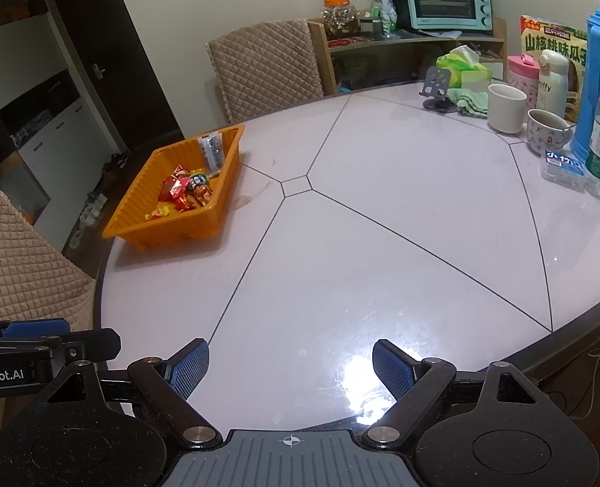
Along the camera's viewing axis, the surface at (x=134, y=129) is 2854 mm out.
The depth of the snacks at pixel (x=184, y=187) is 555 mm.
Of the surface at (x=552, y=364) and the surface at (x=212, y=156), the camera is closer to the surface at (x=552, y=364).
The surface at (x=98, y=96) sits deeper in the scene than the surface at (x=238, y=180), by 1945 mm.
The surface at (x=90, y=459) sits 38 mm from the camera.
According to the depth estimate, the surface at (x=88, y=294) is 949 mm from the camera.
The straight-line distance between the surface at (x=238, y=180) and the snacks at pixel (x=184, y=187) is 103 mm.
